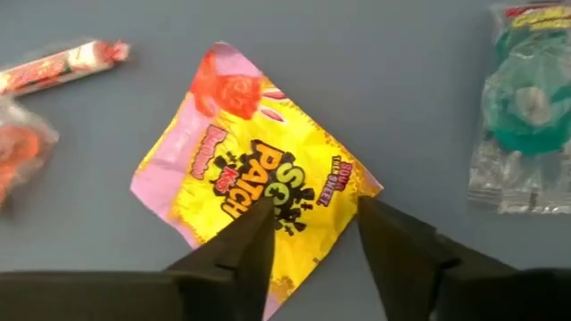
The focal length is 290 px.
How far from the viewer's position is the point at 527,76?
93 mm

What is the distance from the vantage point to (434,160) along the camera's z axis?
105 mm

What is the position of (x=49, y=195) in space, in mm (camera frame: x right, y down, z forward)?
(-111, 15, 133)

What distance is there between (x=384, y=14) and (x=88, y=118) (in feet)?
0.44

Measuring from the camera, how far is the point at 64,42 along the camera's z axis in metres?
0.14

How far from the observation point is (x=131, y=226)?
0.411 feet

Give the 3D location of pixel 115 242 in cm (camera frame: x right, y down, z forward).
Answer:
(-7.6, 3.5, 12.6)

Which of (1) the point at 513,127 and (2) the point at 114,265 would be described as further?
(2) the point at 114,265

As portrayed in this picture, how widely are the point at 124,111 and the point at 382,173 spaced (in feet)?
0.37

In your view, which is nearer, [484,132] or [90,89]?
[484,132]

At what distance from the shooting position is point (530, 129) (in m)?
0.09

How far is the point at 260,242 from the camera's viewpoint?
0.271ft

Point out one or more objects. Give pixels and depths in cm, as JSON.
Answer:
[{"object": "yellow-and-pink packet", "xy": [260, 169], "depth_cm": 10.6}]

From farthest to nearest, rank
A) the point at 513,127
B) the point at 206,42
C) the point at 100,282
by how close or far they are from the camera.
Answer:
the point at 206,42 > the point at 513,127 > the point at 100,282

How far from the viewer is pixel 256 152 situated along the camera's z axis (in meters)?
0.11

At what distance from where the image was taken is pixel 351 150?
110mm

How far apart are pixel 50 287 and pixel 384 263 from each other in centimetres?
7.5

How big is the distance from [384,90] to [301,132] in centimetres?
3.6
